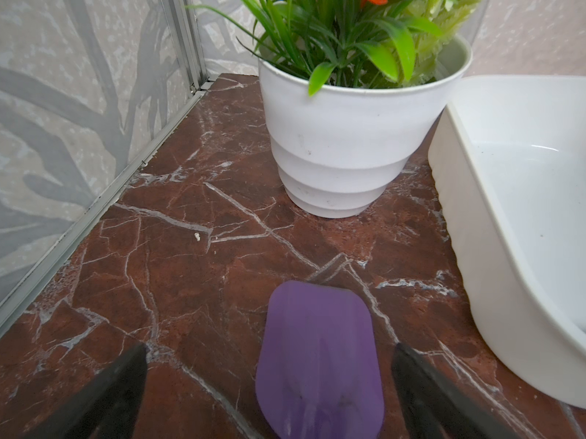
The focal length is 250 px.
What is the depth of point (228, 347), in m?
0.16
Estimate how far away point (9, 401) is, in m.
0.15
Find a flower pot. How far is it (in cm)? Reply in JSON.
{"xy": [347, 136], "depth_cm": 13.9}
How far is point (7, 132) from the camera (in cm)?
22.1
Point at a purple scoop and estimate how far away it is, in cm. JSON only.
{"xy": [317, 378], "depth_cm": 12.9}
